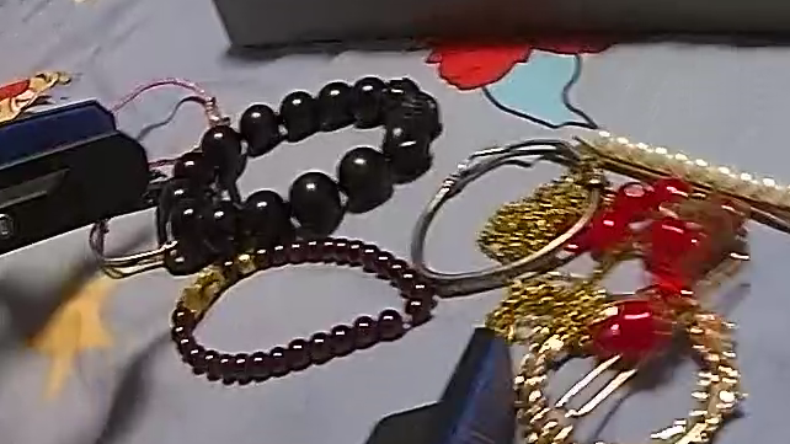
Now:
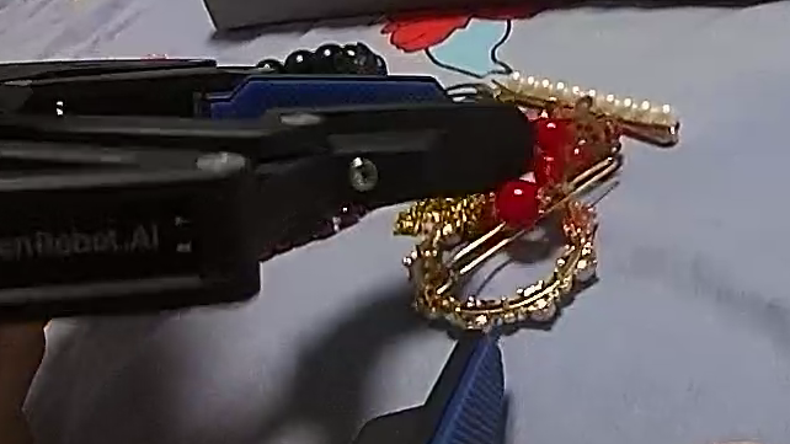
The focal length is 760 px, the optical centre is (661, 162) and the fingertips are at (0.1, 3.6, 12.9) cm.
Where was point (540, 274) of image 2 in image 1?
[677, 410]
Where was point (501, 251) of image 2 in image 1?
[627, 381]
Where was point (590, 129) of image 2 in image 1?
[704, 210]
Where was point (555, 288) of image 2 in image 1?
[699, 431]
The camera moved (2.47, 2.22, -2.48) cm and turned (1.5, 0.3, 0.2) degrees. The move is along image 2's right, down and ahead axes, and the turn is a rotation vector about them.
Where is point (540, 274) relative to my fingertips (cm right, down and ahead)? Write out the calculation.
Match in image 1: (677, 410)
Lens distortion: small
With the camera's turn undone = (677, 410) rotated by (-1.5, -0.3, -0.2) degrees = (674, 432)
Parallax in y = 432 - 274 = 158 px
Pixels from centre = 432 - 162 = 270 px
Depth = (focal length · move down - pixels from centre · move ahead) / parallax = (760 · 2.22 - 270 · (-2.48)) / 158 = (1687.2 - (-669.6)) / 158 = 2356.8 / 158 = 14.9 cm
Right of the camera = (x - centre x) · depth / focal length = (540 - 661) · 14.9 / 760 = -2.4 cm
Down from the camera = (y - centre y) · depth / focal length = (274 - 162) · 14.9 / 760 = 2.2 cm
Offset = (right, down, depth) - fingertips = (-2.4, 2.2, 14.9) - (0.1, 3.6, 12.9) = (-2.5, -1.4, 2.0) cm
Would the fingertips close on that exact spot? no
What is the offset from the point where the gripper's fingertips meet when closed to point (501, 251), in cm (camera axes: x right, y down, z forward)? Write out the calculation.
Match in image 1: (627, 381)
Lens distortion: small
With the camera's turn undone = (627, 381) rotated by (-1.5, -0.3, -0.2) degrees = (624, 403)
Parallax in y = 403 - 251 = 152 px
Pixels from centre = 403 - 162 = 241 px
Depth = (focal length · move down - pixels from centre · move ahead) / parallax = (760 · 2.22 - 241 · (-2.48)) / 152 = (1687.2 - (-597.68)) / 152 = 2284.88 / 152 = 15.0 cm
Right of the camera = (x - centre x) · depth / focal length = (501 - 661) · 15.0 / 760 = -3.2 cm
Down from the camera = (y - centre y) · depth / focal length = (251 - 162) · 15.0 / 760 = 1.8 cm
Offset = (right, down, depth) - fingertips = (-3.2, 1.8, 15.0) - (0.1, 3.6, 12.9) = (-3.3, -1.8, 2.1) cm
Would the fingertips close on that exact spot? no
